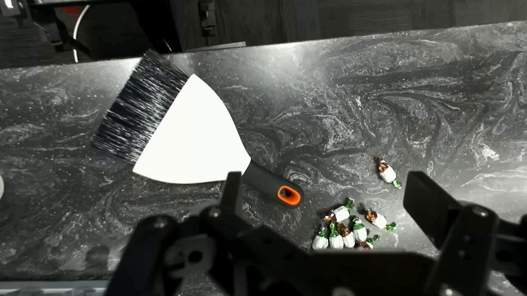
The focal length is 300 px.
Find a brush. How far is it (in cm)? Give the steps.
Position in the image: (167, 130)
Edges: (118, 94), (297, 206)
Apparent span = sqrt((297 - 118)^2 + (206 - 94)^2) = 211 px
Actual span ≈ 28.1 cm
Distance = focal length * actual span / apparent span = 300 * 28.1 / 211 = 40.0 cm
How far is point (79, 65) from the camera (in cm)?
38.4
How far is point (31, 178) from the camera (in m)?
0.38
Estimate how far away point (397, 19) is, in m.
1.28
